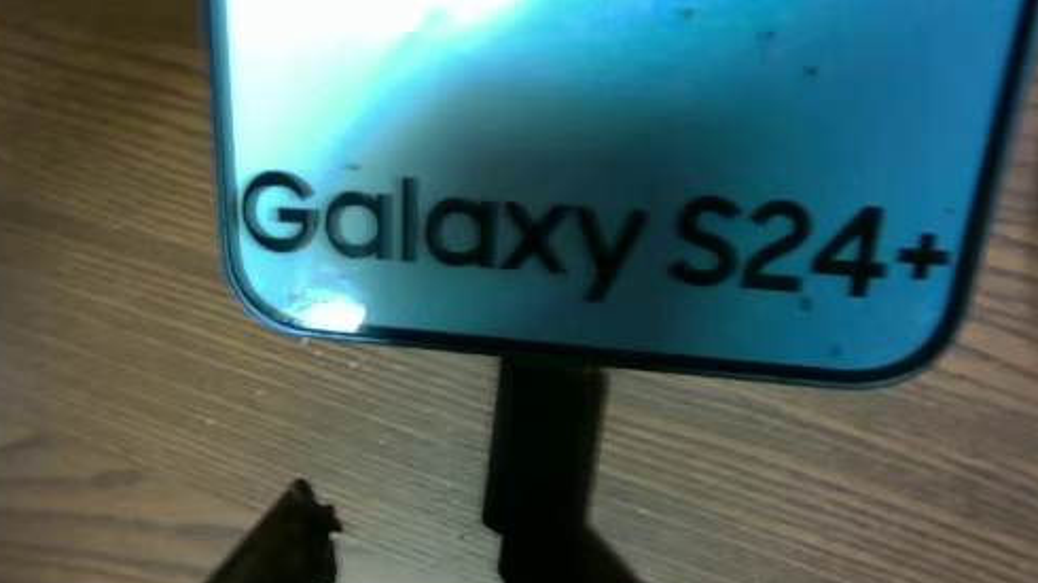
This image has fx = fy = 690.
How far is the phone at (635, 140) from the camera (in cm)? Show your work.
Physical size ~ 7.3 cm
Endpoints: (219, 140), (1009, 140)
Size in the image = 1009 - 219 = 790 px
Depth = focal length * physical size / size in the image = 690 * 7.3 / 790 = 6.4 cm
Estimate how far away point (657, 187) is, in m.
0.07
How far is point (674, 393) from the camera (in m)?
0.23
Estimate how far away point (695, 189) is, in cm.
6.4
